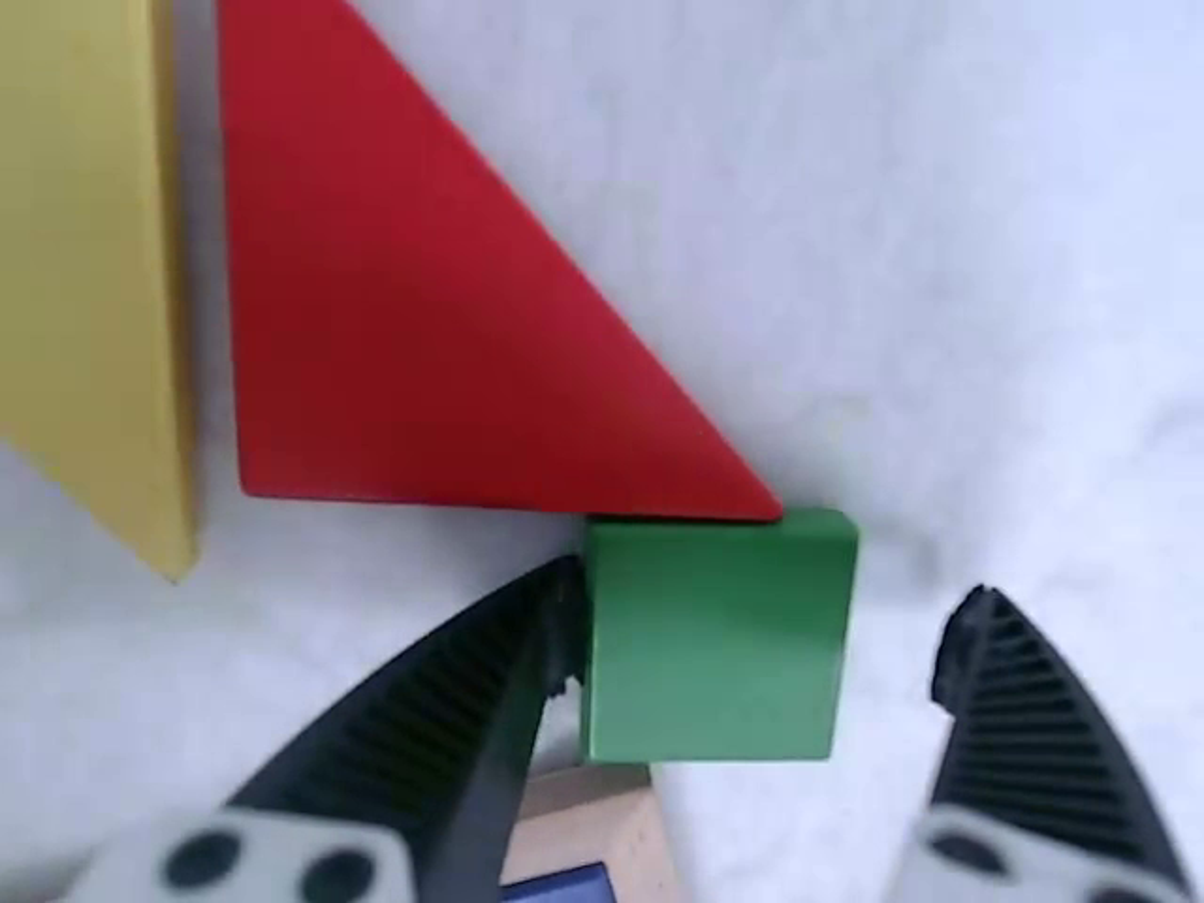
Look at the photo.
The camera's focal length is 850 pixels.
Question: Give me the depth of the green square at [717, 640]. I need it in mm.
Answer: About 117 mm

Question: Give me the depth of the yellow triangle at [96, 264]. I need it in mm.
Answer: About 99 mm

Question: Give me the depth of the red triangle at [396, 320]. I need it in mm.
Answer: About 106 mm

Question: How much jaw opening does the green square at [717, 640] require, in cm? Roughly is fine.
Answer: About 4 cm

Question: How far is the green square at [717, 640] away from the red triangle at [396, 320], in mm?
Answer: About 60 mm

